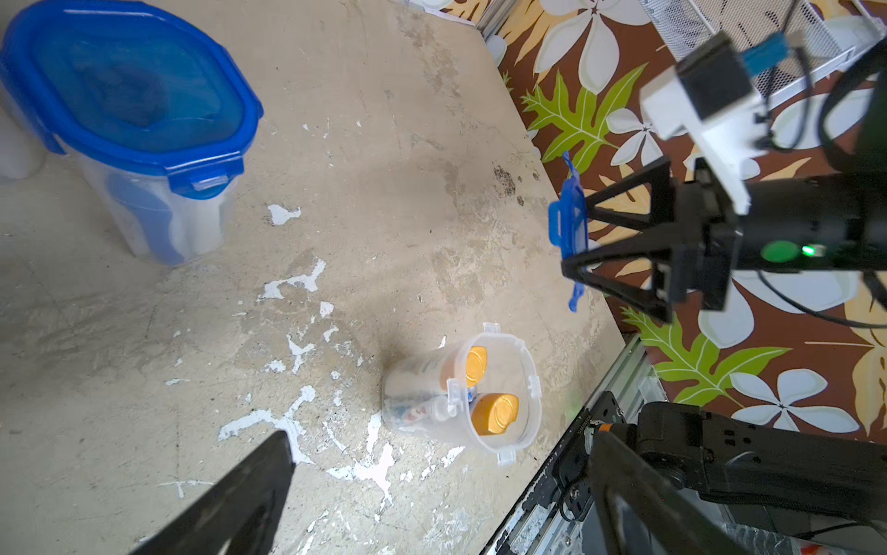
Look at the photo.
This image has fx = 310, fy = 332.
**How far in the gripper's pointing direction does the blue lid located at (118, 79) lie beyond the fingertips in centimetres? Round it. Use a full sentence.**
Measured along the approach axis, the fingertips are short of the blue lid located at (118, 79) by 10 centimeters.

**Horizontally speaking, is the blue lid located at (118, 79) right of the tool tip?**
no

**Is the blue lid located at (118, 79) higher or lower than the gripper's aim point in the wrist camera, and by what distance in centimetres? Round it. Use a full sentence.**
Relative to where the jaws point in the wrist view, the blue lid located at (118, 79) is 10 centimeters up.

